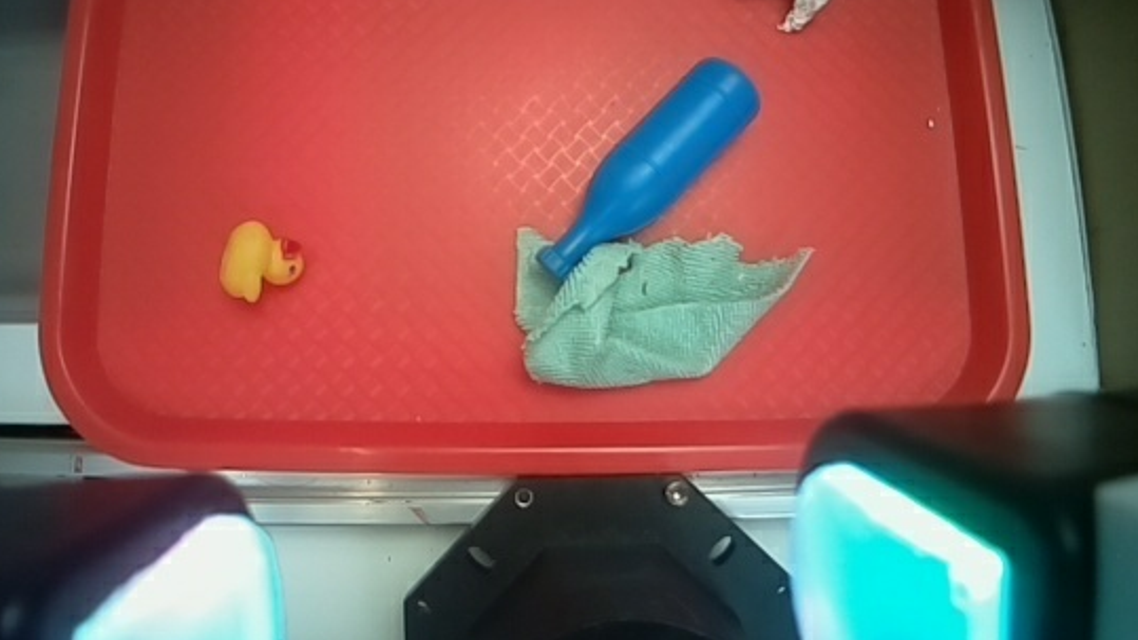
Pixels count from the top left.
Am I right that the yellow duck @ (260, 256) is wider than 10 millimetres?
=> yes
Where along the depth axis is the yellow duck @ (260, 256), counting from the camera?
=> 10.8 inches
